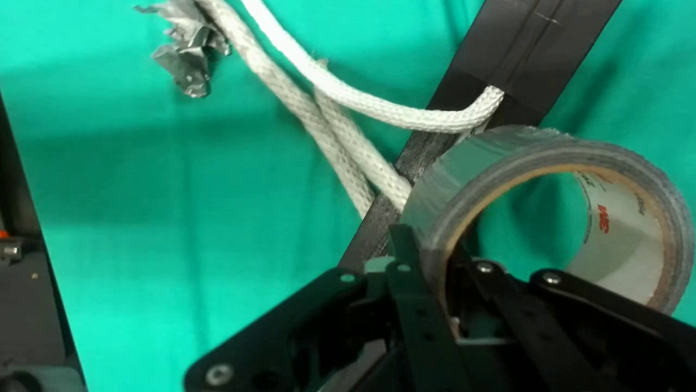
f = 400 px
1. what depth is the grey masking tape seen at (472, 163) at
0.142 m
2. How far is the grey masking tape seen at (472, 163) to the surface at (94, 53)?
0.382 m
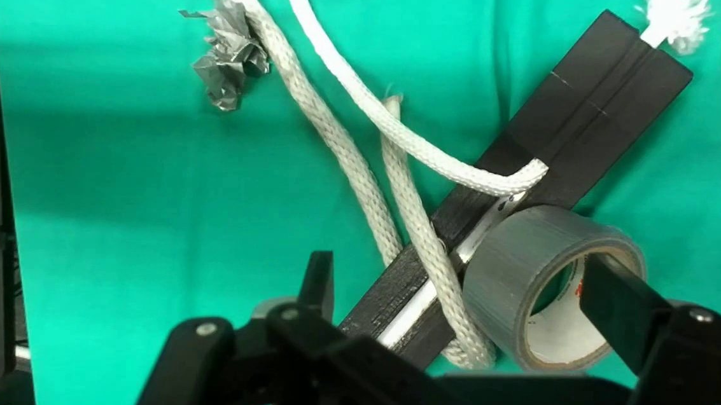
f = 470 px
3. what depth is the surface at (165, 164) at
0.405 m
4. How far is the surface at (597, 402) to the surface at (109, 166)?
0.433 m
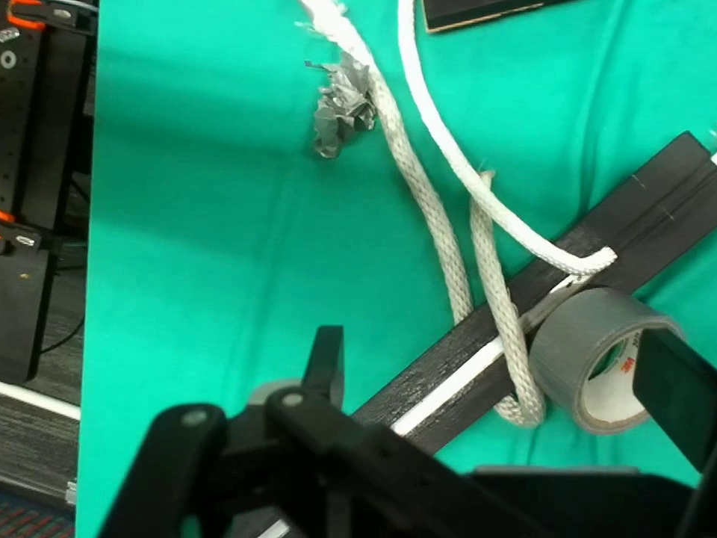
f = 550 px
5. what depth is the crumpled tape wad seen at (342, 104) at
0.453 m
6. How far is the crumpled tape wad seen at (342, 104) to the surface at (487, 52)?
0.128 m
